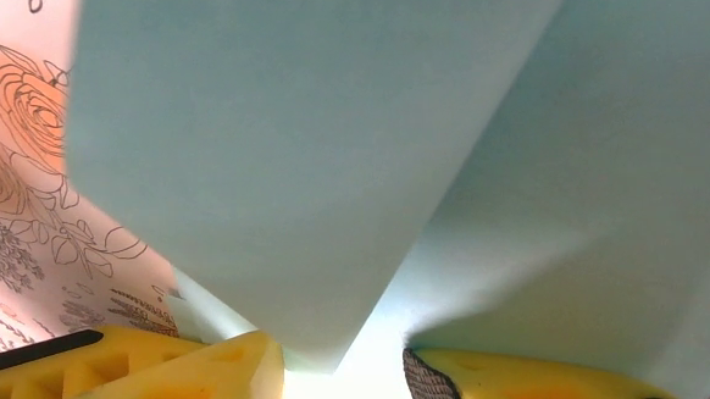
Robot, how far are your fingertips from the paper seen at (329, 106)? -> About 5 cm.
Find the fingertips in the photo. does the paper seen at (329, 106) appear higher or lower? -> Higher.
